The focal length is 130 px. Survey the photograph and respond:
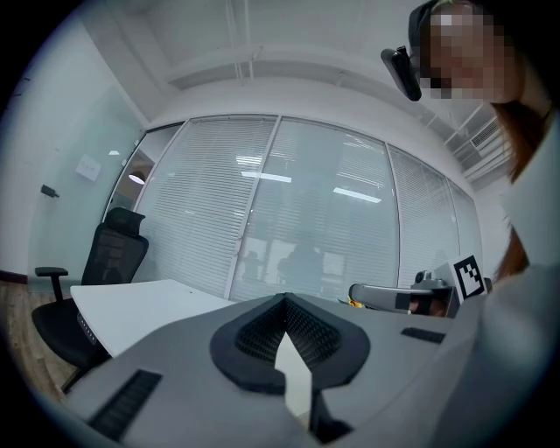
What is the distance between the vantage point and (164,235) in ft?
2.461

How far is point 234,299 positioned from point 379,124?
207.1 centimetres

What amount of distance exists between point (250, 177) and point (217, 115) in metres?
0.922

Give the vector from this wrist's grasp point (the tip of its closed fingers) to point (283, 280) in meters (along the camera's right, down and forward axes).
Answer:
(0.001, 0.256, 0.596)

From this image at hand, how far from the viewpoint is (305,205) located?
0.817m

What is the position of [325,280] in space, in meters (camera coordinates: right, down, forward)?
(0.245, 0.317, 0.704)

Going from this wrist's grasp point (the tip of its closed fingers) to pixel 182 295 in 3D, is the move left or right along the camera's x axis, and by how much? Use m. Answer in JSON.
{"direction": "left", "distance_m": 0.499}

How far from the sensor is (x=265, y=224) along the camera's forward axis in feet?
2.578

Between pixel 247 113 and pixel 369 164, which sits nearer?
pixel 369 164

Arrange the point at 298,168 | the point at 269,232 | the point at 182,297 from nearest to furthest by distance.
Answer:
the point at 182,297 < the point at 269,232 < the point at 298,168

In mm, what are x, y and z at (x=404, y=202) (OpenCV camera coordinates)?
(981, -183, 825)

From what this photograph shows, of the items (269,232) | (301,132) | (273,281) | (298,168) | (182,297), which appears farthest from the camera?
(301,132)

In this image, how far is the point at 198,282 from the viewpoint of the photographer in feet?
2.245

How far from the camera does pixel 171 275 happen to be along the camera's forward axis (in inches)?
27.00

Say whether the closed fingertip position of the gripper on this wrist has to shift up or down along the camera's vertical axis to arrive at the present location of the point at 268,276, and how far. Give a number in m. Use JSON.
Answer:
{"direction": "down", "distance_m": 0.238}

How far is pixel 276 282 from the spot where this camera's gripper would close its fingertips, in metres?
0.652

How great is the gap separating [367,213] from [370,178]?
0.981 ft

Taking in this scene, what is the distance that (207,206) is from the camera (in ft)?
2.660

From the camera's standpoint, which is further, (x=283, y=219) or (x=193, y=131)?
(x=193, y=131)

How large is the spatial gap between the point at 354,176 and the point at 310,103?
38.01 inches

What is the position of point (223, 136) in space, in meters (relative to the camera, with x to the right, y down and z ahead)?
(-0.523, -0.796, 0.985)

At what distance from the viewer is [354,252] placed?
74.4 centimetres

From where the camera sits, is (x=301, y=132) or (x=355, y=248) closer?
(x=355, y=248)

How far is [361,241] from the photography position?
75.9 cm

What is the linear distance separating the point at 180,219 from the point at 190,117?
4.020 ft

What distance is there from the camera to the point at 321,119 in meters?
0.998

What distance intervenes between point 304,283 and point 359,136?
4.366ft
